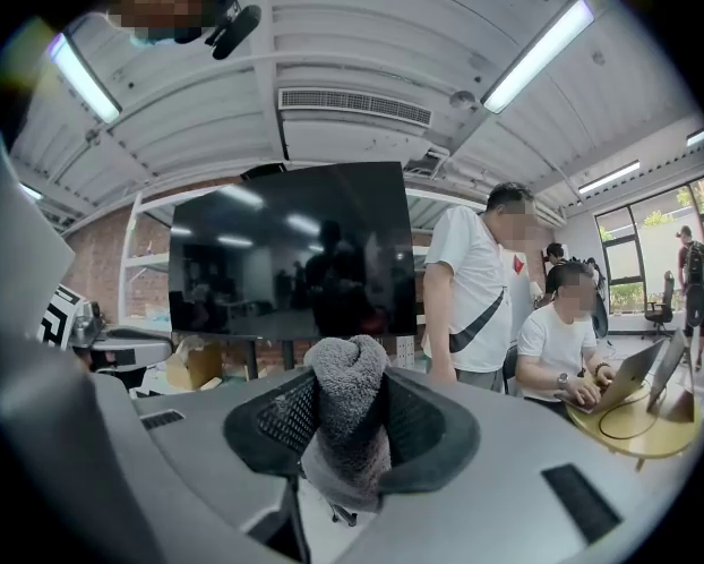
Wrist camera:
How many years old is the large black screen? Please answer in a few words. Cannot be determined from the photo.
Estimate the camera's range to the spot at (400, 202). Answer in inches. 24.0 inches
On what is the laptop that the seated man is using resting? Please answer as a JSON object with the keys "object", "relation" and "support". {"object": "laptop", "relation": "on", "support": "yellow table"}
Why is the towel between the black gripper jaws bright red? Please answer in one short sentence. The towel between the jaws is grey, not bright red.
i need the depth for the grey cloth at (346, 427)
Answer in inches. 3.4 inches
